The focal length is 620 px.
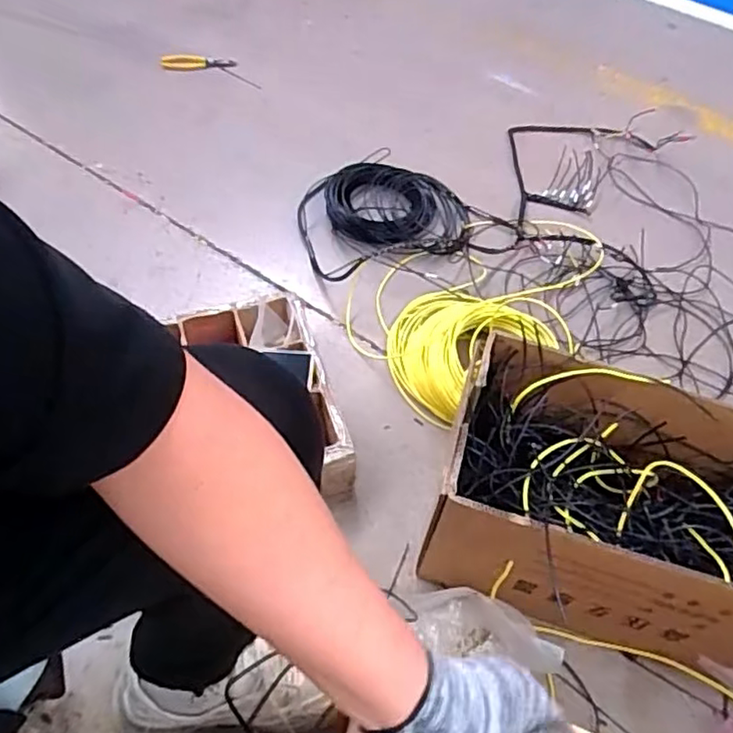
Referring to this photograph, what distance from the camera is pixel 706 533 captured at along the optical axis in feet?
2.359

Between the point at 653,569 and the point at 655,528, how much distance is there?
13.7 cm

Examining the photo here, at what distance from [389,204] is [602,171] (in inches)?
18.15

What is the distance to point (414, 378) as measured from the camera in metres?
0.936

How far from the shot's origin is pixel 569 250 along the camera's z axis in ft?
3.559

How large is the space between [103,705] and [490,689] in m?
0.502

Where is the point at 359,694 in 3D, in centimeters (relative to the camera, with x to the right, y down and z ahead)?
(-0.3, 16.9, 35.2)

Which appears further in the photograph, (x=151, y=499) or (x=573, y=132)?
(x=573, y=132)

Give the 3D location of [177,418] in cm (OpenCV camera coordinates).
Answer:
(-8.7, 2.2, 29.5)

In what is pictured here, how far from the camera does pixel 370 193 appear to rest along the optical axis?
114.7cm

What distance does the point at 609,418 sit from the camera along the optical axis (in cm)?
72.9

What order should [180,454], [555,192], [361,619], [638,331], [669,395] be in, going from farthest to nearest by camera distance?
1. [555,192]
2. [638,331]
3. [669,395]
4. [361,619]
5. [180,454]

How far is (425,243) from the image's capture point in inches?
42.29

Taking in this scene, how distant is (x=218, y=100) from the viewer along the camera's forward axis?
4.620 feet

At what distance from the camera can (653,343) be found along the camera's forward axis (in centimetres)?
102.1

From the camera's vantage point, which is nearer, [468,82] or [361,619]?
[361,619]

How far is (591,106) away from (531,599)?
3.488ft

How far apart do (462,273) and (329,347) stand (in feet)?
0.898

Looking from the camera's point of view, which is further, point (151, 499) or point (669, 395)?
point (669, 395)

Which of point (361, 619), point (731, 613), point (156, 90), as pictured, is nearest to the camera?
point (361, 619)

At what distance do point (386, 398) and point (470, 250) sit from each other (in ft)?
1.066

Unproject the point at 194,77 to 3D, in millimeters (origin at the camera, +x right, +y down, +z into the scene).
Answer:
(-402, -677, 1387)

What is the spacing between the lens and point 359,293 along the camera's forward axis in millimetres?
1019
